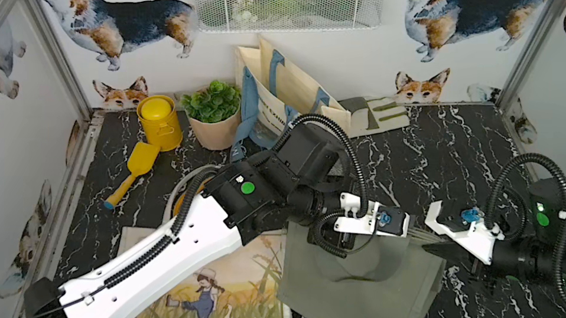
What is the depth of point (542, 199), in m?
0.473
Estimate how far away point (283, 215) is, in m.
0.507
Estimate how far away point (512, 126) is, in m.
1.263
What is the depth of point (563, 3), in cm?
100.7
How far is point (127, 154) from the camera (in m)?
1.133
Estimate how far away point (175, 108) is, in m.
1.090
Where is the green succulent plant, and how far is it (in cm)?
(218, 101), 105.0 cm
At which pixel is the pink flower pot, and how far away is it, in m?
(217, 135), 1.091 m
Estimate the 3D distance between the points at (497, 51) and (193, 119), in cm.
80.4
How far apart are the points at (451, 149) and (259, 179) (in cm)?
80.1
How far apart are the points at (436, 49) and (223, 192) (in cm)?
86.4
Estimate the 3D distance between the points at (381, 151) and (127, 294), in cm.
84.0
